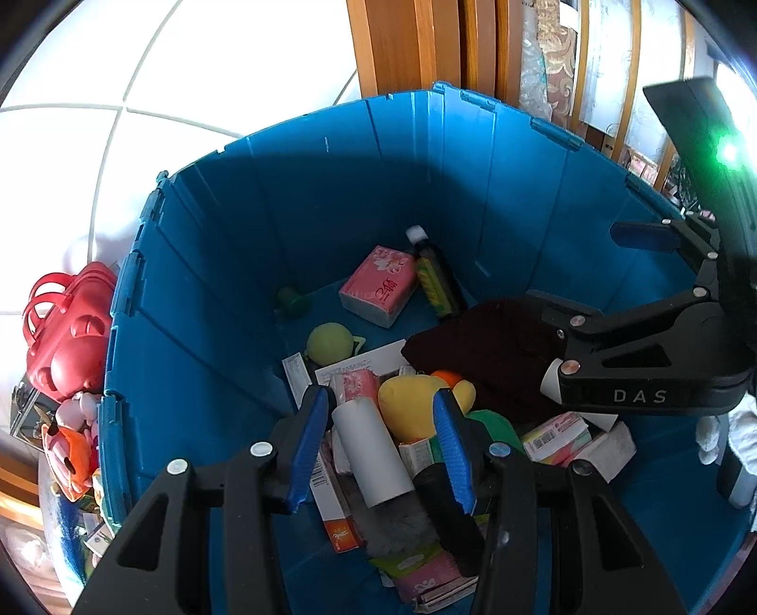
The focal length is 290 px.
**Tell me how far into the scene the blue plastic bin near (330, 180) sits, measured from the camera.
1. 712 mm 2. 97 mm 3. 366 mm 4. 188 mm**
3

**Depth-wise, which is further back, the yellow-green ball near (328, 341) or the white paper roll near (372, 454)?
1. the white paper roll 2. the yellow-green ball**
2

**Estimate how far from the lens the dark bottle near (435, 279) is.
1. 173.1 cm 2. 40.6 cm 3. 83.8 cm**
2

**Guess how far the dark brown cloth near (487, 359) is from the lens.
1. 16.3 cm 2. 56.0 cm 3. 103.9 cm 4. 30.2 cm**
4

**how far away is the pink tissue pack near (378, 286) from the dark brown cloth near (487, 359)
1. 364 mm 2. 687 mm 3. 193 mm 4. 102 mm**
3

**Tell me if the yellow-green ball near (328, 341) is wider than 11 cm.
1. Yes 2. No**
2

